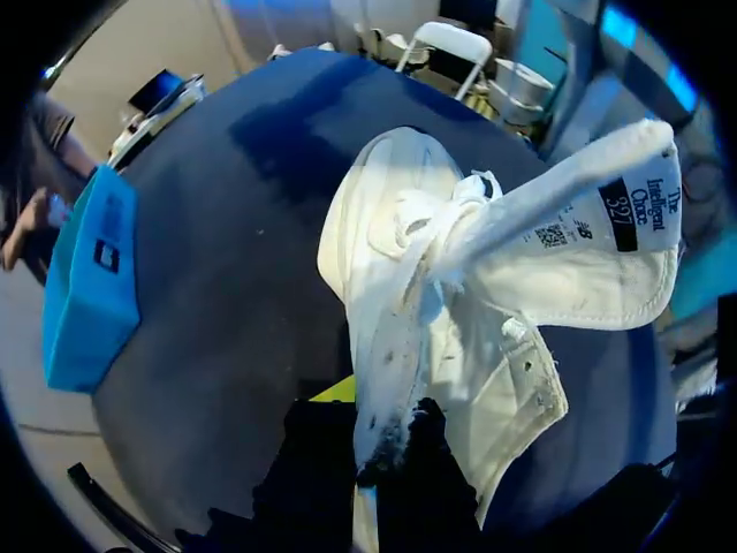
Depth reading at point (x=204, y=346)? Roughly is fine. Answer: 23 centimetres.
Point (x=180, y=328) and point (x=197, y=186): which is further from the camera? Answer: Point (x=197, y=186).
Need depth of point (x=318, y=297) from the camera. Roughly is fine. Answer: 24 centimetres.
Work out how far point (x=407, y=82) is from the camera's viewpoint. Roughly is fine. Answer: 37 centimetres.
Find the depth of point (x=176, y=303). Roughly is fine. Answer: 25 centimetres.
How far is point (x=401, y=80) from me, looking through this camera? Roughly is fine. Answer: 37 centimetres.
